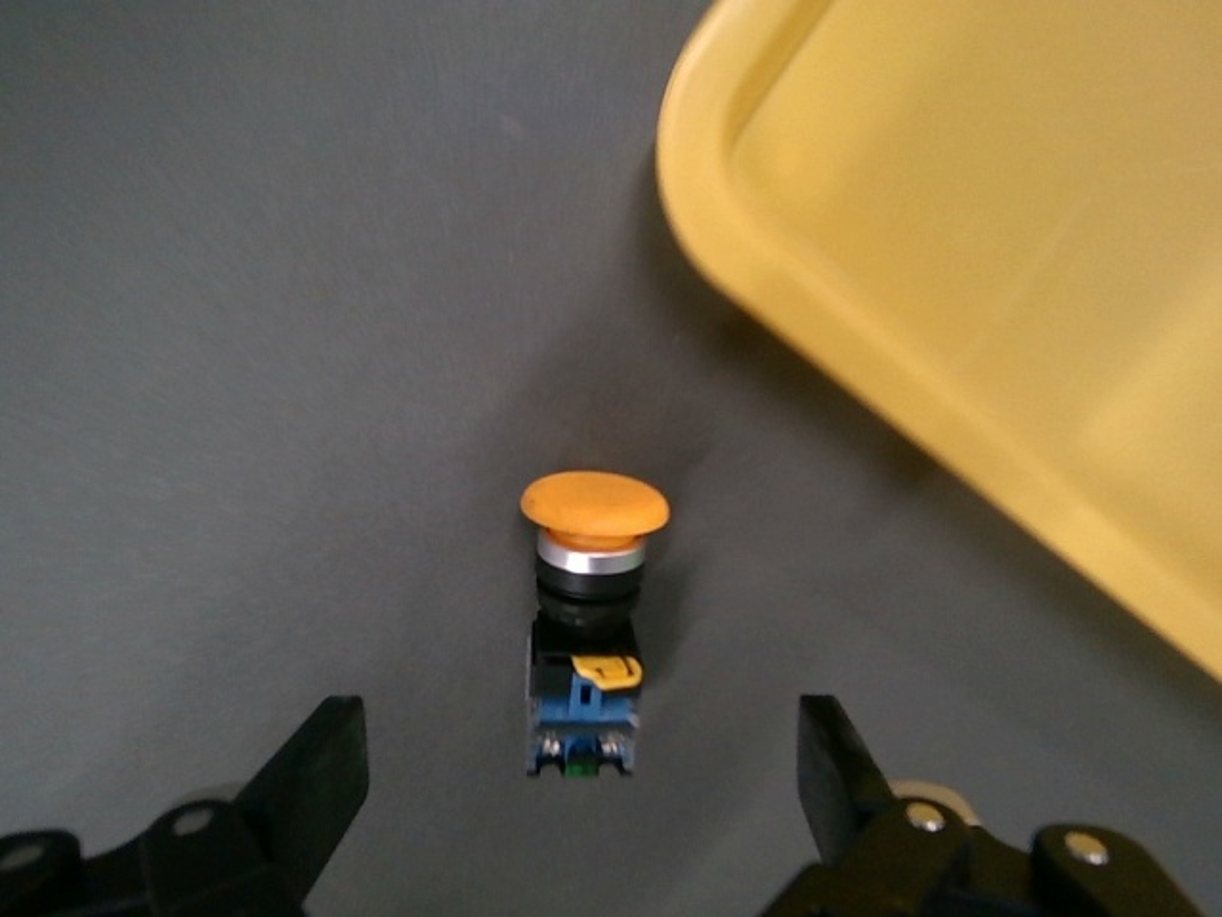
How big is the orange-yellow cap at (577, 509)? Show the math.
Physical span ≈ 3.7 cm
Edges: (521, 505), (668, 517)
Span in the image = sqrt((668 - 521)^2 + (517 - 505)^2) = 147 px
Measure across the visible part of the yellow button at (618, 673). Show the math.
Physical span ≈ 1.7 cm
Edges: (577, 673), (642, 673)
Span in the image = 642 - 577 = 65 px
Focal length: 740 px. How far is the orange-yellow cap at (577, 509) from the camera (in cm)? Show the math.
Distance from the camera = focal length * physical span / span in the image = 740 * 3.7 / 147 = 18.6 cm
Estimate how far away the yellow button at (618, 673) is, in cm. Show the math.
Distance from the camera = focal length * physical span / span in the image = 740 * 1.7 / 65 = 19.4 cm
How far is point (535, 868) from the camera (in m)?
0.245
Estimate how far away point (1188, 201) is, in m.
0.215
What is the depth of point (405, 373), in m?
0.200
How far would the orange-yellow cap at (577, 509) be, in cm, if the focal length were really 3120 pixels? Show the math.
Distance from the camera = focal length * physical span / span in the image = 3120 * 3.7 / 147 = 78.5 cm
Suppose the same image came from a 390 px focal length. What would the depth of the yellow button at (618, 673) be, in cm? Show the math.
Distance from the camera = focal length * physical span / span in the image = 390 * 1.7 / 65 = 10.2 cm
